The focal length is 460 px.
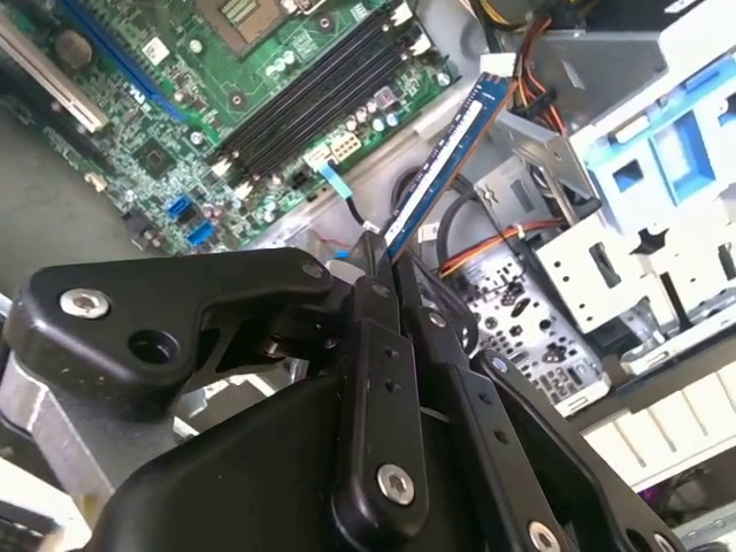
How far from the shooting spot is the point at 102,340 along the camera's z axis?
63 mm

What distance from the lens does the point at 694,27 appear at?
170mm

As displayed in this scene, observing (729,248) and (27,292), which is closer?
(27,292)

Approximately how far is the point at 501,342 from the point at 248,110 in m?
0.238

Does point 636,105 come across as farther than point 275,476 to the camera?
Yes

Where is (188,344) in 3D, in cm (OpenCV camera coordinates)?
(-2.8, 1.1, 7.1)

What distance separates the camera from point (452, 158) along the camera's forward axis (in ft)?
0.462

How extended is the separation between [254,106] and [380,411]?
279mm

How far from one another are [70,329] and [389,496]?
4.9 centimetres

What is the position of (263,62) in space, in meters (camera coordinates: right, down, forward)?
(-0.067, -0.138, 0.293)

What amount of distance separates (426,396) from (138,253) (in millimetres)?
288

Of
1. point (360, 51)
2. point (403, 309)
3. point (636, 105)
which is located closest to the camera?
point (403, 309)

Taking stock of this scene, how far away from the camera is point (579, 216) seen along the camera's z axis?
251 millimetres

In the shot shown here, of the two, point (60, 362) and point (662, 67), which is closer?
point (60, 362)

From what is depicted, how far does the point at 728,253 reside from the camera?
0.220 m

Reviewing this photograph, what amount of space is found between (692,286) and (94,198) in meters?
0.372

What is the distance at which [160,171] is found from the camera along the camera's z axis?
0.319 m

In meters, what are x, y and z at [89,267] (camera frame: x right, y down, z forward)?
(-0.045, -0.001, 0.073)

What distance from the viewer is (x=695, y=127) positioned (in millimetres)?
182

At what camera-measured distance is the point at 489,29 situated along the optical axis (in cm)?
29.2

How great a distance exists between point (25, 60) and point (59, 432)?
300 millimetres

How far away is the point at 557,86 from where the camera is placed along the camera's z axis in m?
0.288

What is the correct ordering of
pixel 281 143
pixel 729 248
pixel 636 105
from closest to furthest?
pixel 636 105 → pixel 729 248 → pixel 281 143
